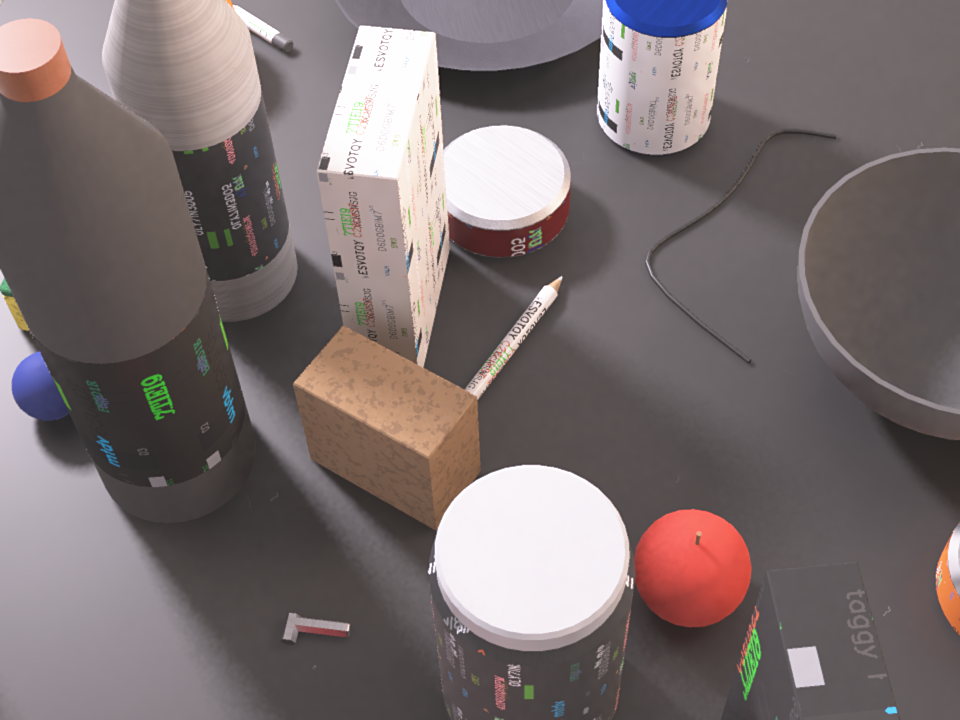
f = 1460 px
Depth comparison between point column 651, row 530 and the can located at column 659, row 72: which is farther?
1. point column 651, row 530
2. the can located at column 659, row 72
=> 2
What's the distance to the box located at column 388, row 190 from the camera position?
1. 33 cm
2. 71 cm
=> 2
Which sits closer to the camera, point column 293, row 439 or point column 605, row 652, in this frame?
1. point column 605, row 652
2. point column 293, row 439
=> 1
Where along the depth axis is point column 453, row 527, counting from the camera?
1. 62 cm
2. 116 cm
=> 1
